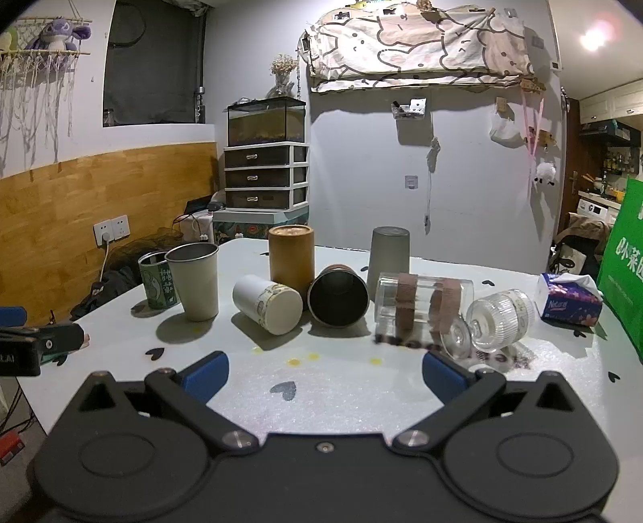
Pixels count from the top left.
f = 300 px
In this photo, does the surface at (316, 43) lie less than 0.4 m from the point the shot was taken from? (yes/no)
No.
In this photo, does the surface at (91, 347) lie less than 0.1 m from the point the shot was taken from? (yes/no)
No.
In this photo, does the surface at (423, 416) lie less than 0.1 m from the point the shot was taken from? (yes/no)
No.
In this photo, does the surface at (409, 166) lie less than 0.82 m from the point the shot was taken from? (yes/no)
No.
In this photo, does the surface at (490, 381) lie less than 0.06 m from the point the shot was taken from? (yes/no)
No.
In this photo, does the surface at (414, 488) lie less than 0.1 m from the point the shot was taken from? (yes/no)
Yes.
